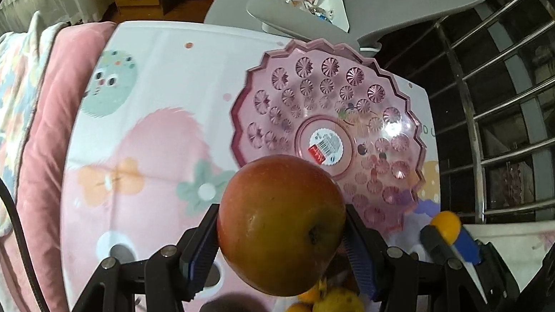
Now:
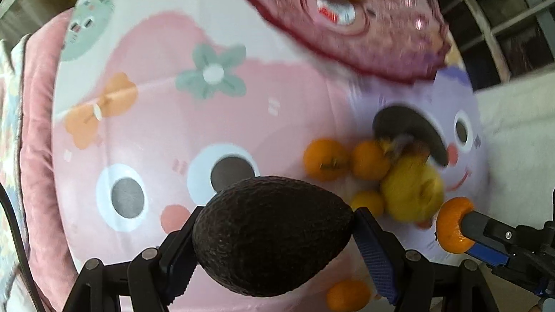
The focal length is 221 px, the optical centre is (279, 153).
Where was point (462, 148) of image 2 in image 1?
hidden
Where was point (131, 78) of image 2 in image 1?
[140, 167]
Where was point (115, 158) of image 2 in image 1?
[117, 227]
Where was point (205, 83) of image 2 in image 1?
[198, 197]
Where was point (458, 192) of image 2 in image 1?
hidden
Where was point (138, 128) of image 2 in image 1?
[140, 213]
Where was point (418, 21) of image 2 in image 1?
[399, 172]
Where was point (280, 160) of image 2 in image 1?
hidden
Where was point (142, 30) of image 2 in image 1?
[157, 122]
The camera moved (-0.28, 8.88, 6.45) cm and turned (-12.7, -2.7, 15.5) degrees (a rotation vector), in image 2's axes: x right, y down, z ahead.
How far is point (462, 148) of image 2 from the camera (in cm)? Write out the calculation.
Same point in image 1: hidden, so can't triangulate
Estimated depth ≈ 26.1 cm
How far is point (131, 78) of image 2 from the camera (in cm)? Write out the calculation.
Same point in image 1: (140, 167)
Lens distortion: too large to triangulate
Estimated depth ≈ 18.6 cm
